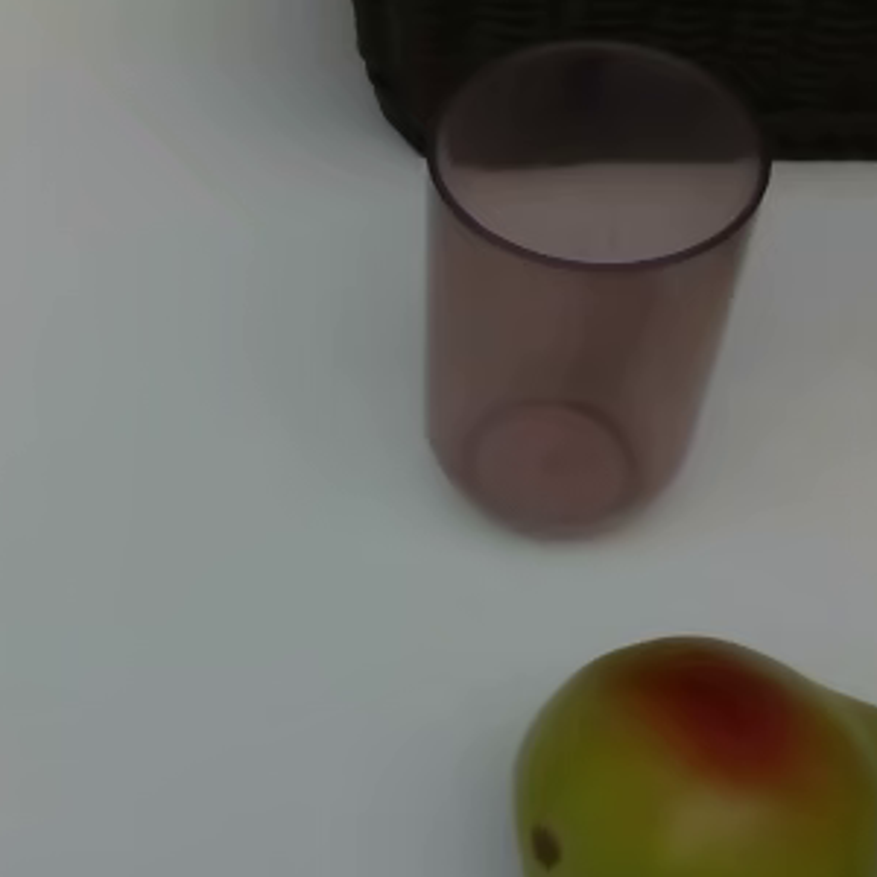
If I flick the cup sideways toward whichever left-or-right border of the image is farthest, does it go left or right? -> left
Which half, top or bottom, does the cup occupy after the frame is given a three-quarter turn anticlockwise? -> bottom
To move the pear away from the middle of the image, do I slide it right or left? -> right
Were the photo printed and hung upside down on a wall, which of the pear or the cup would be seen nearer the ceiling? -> the pear
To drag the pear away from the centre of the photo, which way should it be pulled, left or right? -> right
